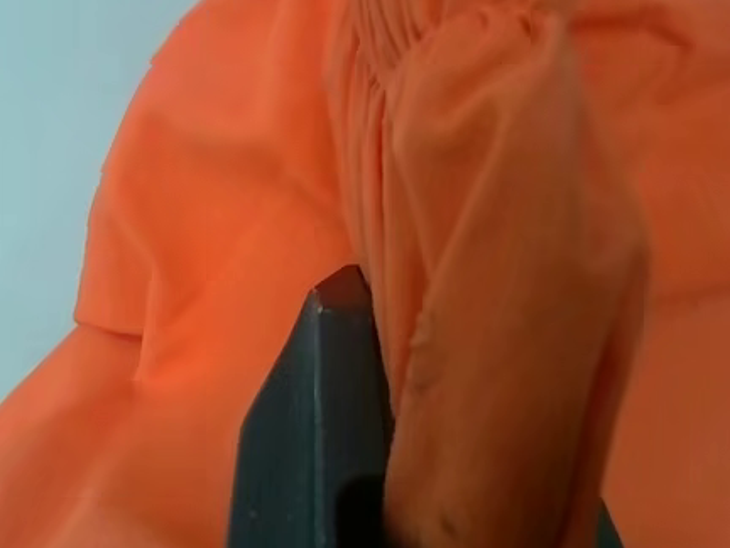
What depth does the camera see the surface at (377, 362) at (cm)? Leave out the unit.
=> 6.8
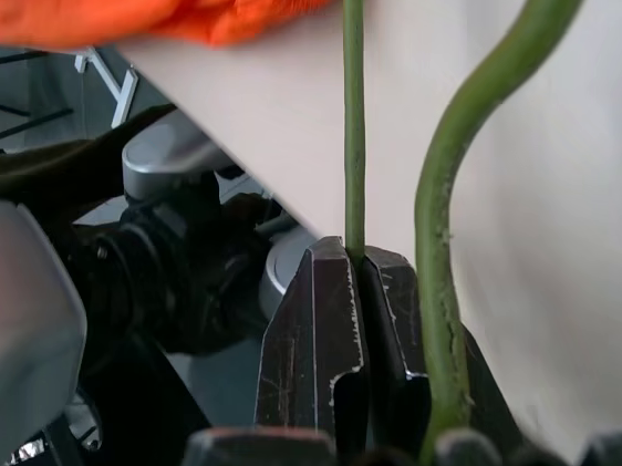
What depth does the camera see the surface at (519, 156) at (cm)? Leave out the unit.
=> 12.2
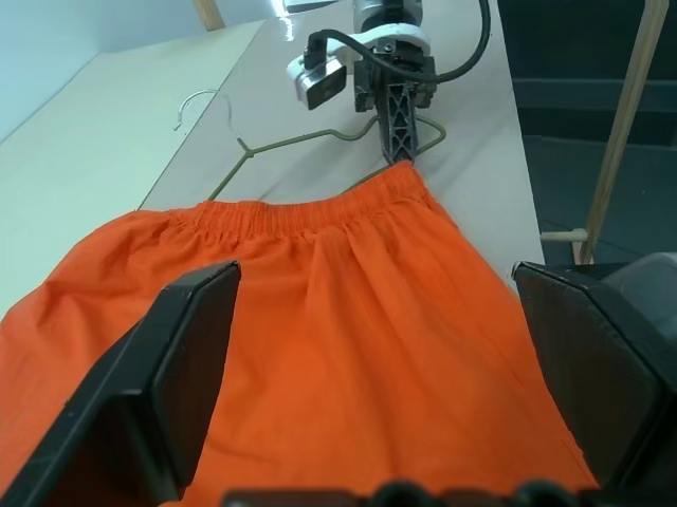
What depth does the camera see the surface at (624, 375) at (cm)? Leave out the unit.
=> 6.5
